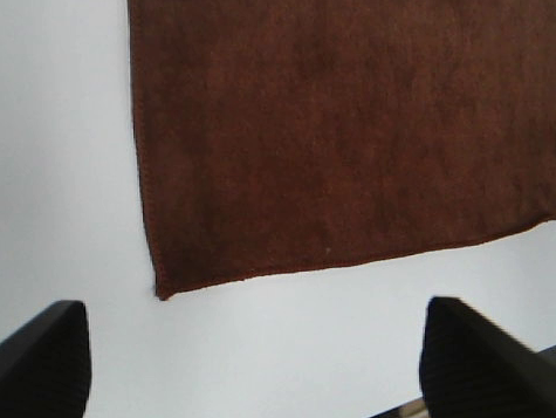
Is the distance from the camera to the surface at column 519, row 223 greater than the distance to the surface at column 292, row 53? -> Yes
I want to know how far the surface at column 292, row 53 is from the surface at column 228, row 7. -> 1.5 inches
Figure out the depth difference between the surface at column 228, row 7 and the closer surface at column 25, row 70 -> 1.9 inches
Please estimate how far the surface at column 519, row 223 lies from the surface at column 97, row 35. -> 11.1 inches
